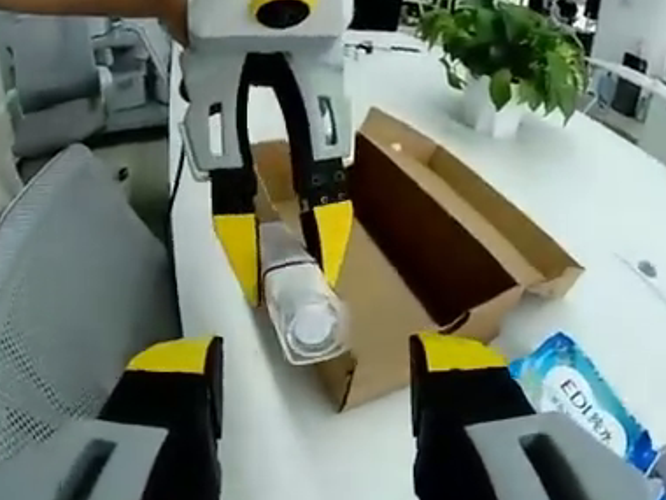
The green plant at (x=517, y=57) lies at roughly 55.3 cm from the camera.
In camera coordinates, the spot at pixel (x=349, y=207) has a depth of 18.4 cm.
From the lens, the bottle at (x=298, y=300) is about 14.6 cm away.
Measured from the camera, the spot at pixel (x=149, y=290) is 33.2 cm away.
As the crow flies, the bottle at (x=298, y=300) to the spot at pixel (x=148, y=95) is 258.7 cm.
The actual distance between the green plant at (x=517, y=57) and the shoe box at (x=454, y=235) is close to 45.9 cm.
